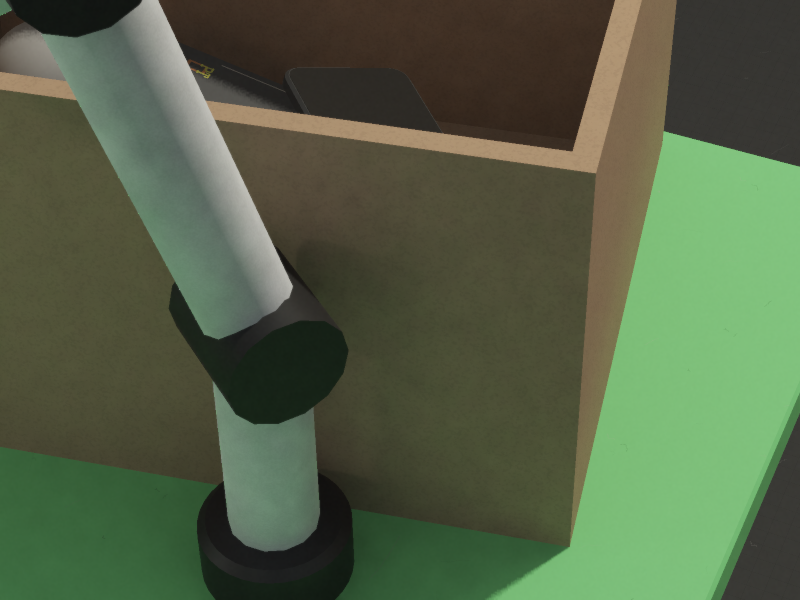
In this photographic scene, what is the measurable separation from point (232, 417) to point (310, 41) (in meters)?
0.362

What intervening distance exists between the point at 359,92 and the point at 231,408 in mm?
255

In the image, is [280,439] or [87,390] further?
[87,390]

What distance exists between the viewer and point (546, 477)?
86.5 cm

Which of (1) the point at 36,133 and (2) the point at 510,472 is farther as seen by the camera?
(2) the point at 510,472

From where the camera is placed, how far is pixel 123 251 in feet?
2.731

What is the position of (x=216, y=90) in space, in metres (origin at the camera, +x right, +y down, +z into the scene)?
(-0.098, -0.112, 1.052)

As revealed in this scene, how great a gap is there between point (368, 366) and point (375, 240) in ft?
0.241

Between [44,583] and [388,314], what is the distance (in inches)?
8.13

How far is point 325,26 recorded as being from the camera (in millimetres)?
1092

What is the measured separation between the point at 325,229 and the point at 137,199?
0.114 meters

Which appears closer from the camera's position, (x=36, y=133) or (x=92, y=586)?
(x=36, y=133)

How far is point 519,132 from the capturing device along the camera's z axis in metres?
1.110

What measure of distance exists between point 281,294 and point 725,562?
0.262 metres

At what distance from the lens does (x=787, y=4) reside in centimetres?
283.8

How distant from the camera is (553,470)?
86.1 centimetres

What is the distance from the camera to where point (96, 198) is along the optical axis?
815mm

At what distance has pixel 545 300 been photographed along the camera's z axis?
79.3cm

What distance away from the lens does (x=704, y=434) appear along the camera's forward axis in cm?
94.3

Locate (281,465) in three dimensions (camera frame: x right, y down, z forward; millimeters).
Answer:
(-49, 69, 813)

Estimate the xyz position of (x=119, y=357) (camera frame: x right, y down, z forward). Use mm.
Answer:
(-126, 26, 879)
